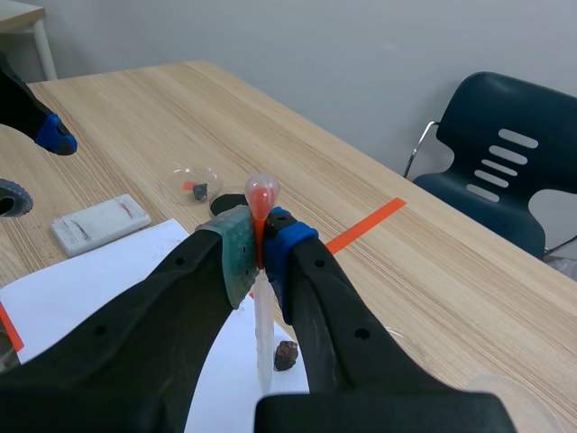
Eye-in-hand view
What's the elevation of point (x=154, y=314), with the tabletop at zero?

Approximately 11 inches

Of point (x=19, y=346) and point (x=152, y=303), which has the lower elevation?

Point (x=19, y=346)

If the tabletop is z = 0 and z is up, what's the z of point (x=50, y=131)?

Approximately 7 inches

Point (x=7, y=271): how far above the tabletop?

Approximately 0 inches

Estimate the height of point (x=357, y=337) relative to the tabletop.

Approximately 11 inches

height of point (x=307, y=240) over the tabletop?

Approximately 11 inches

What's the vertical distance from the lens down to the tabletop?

Approximately 14 inches

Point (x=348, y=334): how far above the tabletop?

Approximately 11 inches

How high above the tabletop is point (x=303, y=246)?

Approximately 11 inches

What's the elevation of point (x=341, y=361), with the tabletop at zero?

Approximately 11 inches

